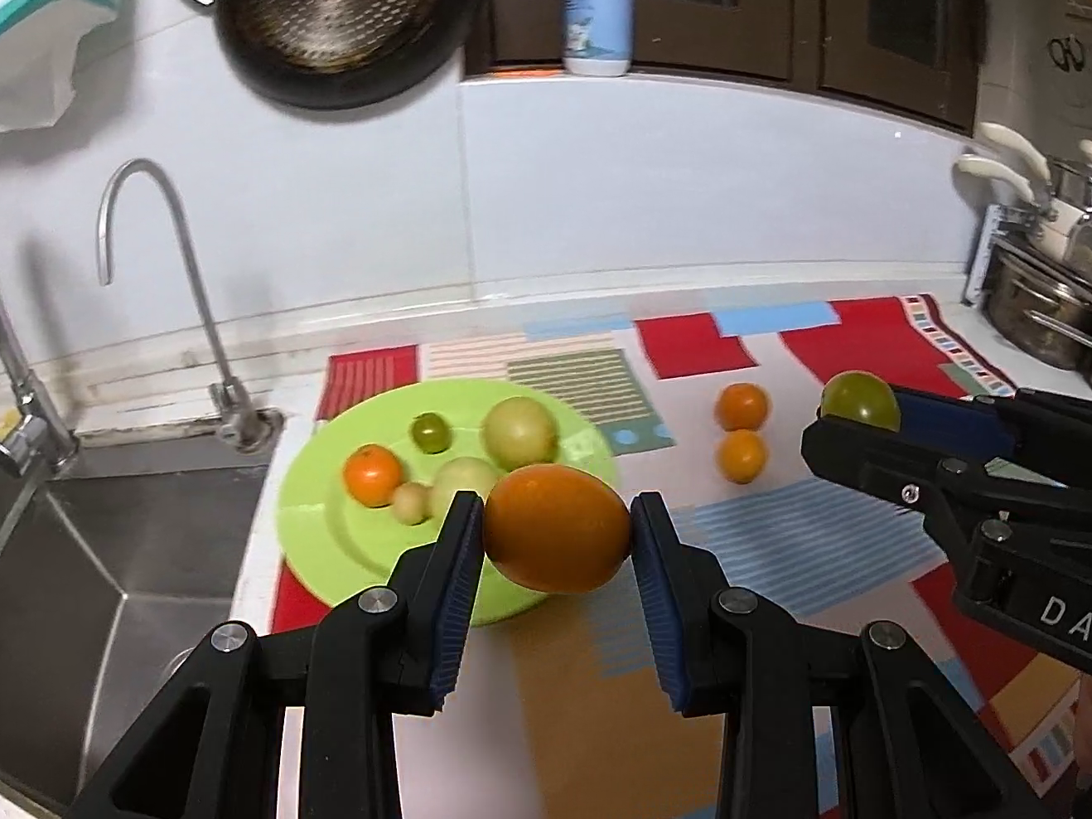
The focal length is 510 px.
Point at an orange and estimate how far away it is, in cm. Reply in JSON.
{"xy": [555, 529], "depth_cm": 10.5}
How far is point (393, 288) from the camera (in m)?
0.447
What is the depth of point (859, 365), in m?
0.440
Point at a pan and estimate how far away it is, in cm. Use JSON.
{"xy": [353, 20], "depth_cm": 27.8}
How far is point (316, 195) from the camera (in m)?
0.383
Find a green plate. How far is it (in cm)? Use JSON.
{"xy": [344, 547], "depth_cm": 27.0}
